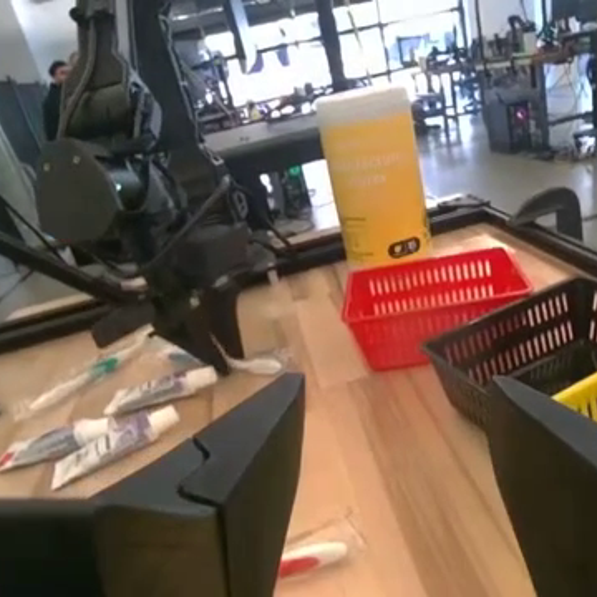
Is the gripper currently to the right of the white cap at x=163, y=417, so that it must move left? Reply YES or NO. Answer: YES
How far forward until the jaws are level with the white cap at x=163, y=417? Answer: 27.6 cm
